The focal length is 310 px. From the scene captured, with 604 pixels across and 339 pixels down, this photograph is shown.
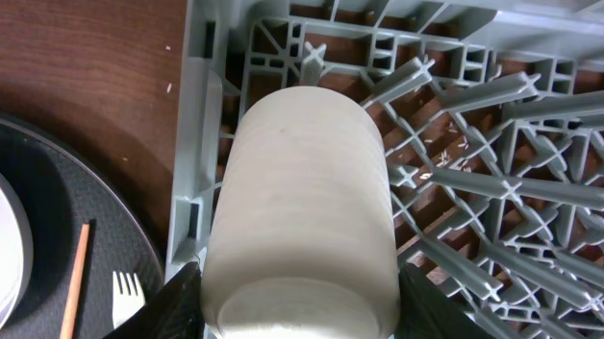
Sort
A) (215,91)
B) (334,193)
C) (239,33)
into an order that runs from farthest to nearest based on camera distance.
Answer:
(239,33) > (215,91) > (334,193)

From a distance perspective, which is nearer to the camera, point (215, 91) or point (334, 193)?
point (334, 193)

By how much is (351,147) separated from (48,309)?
292mm

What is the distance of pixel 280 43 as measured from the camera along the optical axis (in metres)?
0.226

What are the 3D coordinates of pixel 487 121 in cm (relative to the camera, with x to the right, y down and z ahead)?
(14.3, -3.7, 24.0)

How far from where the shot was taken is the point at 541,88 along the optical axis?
9.15 inches

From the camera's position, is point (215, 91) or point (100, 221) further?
point (100, 221)

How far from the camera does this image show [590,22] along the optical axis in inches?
7.36

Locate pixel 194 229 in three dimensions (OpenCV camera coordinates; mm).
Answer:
(-56, 31, 162)

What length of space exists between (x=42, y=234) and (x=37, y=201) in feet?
0.089

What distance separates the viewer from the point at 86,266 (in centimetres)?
24.4

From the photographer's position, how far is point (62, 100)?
238 mm

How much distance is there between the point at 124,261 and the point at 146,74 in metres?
0.148

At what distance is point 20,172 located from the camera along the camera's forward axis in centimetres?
23.7

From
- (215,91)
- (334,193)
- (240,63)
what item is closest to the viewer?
(334,193)

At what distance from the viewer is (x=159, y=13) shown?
0.772ft

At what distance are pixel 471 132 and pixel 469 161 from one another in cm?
2.5

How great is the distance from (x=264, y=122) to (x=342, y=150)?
0.027 m

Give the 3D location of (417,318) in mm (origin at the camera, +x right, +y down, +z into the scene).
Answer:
(30, 39, 81)

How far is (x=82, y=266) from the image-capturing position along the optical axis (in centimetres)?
24.1

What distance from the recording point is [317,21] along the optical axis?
0.720 feet

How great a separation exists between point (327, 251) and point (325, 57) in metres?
0.190

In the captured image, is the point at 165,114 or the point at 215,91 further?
the point at 165,114
